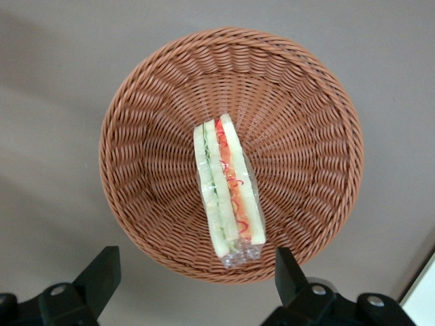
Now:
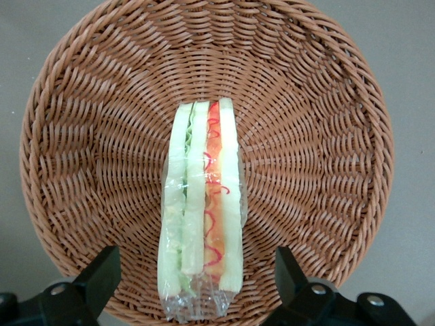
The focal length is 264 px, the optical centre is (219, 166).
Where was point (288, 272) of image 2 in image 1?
on the gripper
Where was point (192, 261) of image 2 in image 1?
[230, 232]
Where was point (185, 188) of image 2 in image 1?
[215, 188]
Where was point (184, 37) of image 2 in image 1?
[182, 77]
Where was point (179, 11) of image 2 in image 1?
[173, 65]
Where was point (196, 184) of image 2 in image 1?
[221, 184]
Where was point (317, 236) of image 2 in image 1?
[323, 190]
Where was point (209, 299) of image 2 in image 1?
[247, 251]
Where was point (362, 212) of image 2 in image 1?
[348, 166]
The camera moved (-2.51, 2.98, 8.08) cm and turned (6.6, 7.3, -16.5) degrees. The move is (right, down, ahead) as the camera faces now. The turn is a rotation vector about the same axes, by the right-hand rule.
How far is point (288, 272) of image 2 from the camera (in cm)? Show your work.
In image 1: it moves with the camera, so can't triangulate
Estimated depth ≈ 11.8 cm
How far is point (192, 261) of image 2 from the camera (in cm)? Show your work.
In image 1: (230, 232)
Lens distortion: small
With the camera's turn undone = (230, 232) rotated by (-6.6, -7.3, 16.5) degrees = (172, 261)
Shift in x = 172 - 192 = -20 px
Pixels from centre = 172 - 219 = -47 px
Depth = (focal length * move right - pixels from centre * move ahead) / shift = (264 * (-2.51) - (-47) * 8.08) / (-20) = (-662.64 - (-379.76)) / (-20) = -282.88 / (-20) = 14.1 cm
